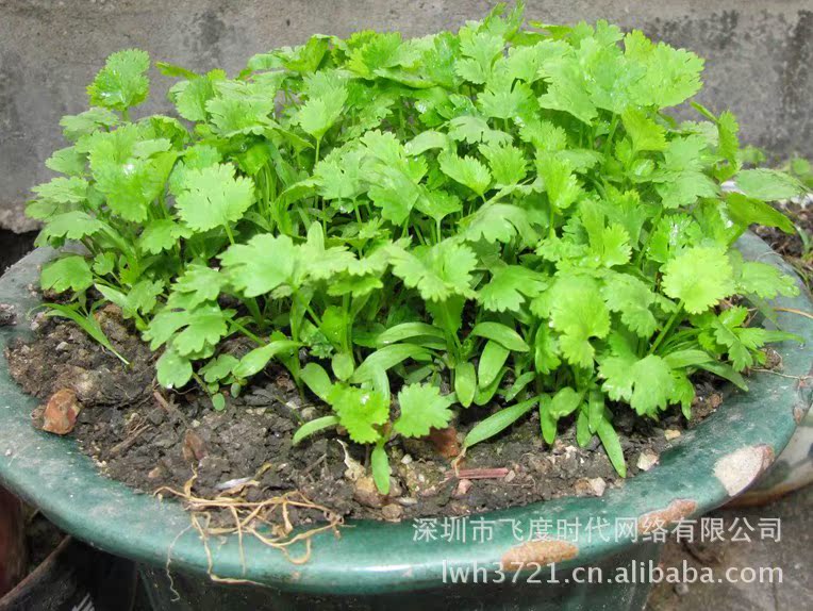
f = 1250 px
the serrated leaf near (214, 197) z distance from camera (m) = 0.478
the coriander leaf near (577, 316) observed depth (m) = 0.443
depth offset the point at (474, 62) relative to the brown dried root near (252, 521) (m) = 0.085
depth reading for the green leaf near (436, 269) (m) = 0.448
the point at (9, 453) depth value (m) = 0.467
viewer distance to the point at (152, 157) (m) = 0.504
